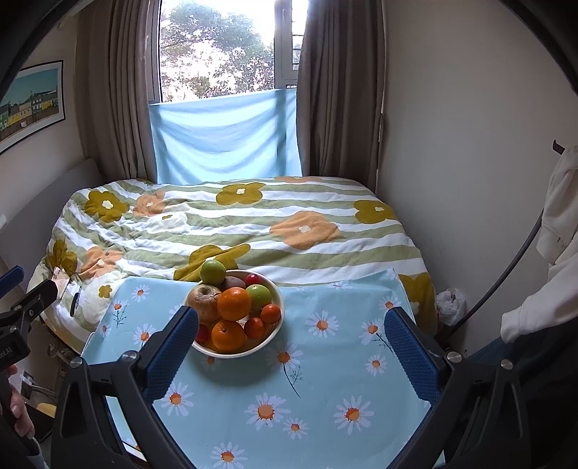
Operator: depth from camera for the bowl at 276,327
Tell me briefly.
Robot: About 35.7 cm.
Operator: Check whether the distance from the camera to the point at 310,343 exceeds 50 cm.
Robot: no
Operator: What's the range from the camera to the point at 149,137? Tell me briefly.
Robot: 123.2 cm, roughly.
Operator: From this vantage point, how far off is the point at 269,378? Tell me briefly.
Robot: Maybe 31.5 cm.
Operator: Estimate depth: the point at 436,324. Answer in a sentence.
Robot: It's 66.1 cm away.
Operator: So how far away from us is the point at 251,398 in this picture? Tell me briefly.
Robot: 28.5 cm.
